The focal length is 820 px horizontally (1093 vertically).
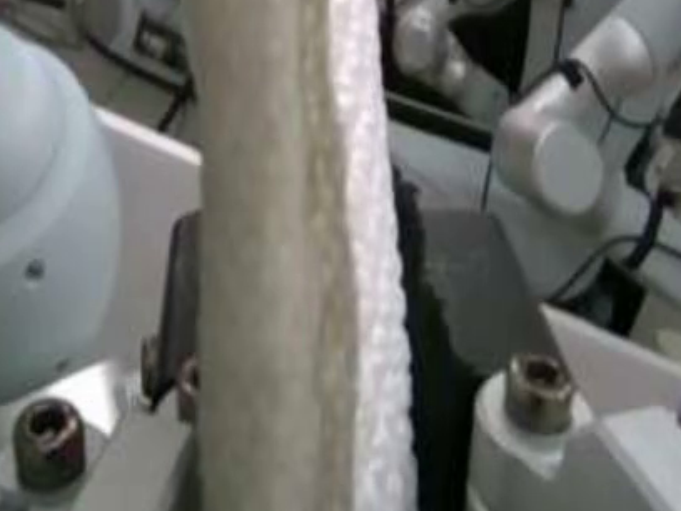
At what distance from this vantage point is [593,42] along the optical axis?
1.053 meters

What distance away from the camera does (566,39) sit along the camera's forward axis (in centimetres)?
121.1

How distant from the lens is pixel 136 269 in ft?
2.076

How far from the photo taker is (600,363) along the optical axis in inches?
29.69

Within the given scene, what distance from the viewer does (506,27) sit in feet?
4.801

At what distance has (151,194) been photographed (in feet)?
2.041

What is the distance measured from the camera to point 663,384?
0.765 m

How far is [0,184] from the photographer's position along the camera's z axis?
22.3 centimetres

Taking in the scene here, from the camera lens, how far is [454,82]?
59.02 inches
